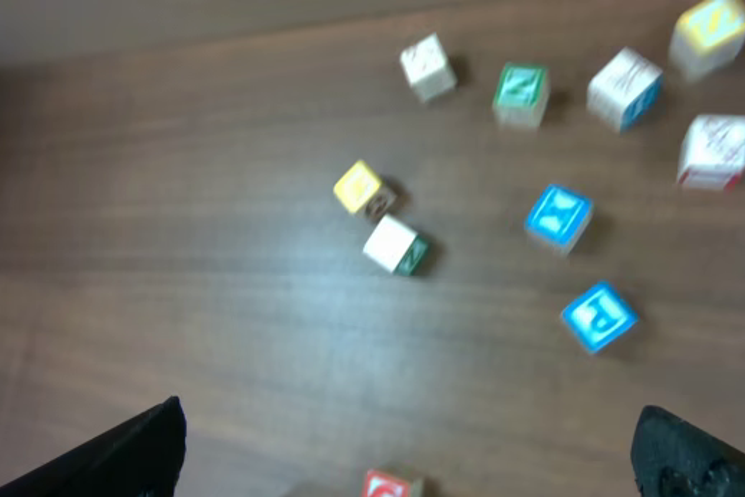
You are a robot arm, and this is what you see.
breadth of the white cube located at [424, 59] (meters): 0.033
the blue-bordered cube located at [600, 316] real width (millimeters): 32
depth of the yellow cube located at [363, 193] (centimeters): 34.6
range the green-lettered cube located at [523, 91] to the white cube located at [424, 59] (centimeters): 8.2
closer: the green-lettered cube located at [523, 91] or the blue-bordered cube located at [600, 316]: blue-bordered cube
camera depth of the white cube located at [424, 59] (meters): 0.350
